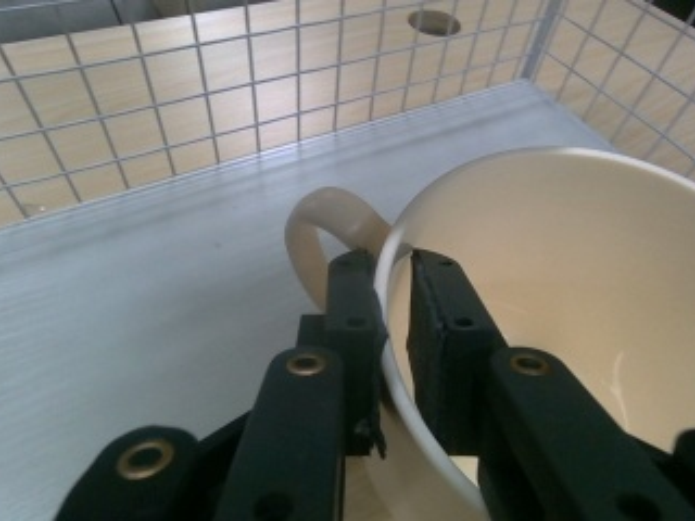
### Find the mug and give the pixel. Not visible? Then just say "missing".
[578, 302]

